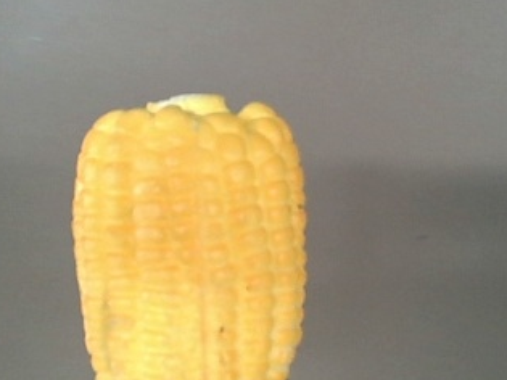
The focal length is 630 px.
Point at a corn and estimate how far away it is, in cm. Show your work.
Location: (187, 211)
Opposite edges: (84, 322), (300, 322)
Size in the image = 300 − 84 = 216 px
Physical size ≈ 4.3 cm
Depth = focal length × physical size / size in the image = 630 × 4.3 / 216 = 12.5 cm
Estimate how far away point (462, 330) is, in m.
0.409
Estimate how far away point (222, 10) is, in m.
0.383
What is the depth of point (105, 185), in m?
0.120
